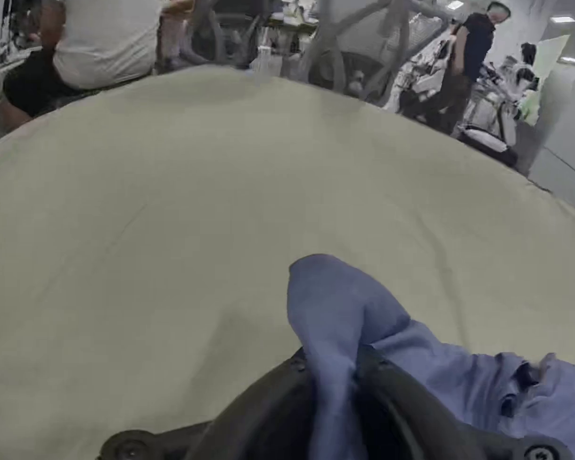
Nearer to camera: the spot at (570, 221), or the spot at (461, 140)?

the spot at (570, 221)

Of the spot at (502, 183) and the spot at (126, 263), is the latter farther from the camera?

nope

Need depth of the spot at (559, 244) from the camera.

16.6 inches

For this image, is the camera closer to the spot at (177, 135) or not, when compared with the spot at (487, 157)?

yep

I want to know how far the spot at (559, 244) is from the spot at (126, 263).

32.8 inches

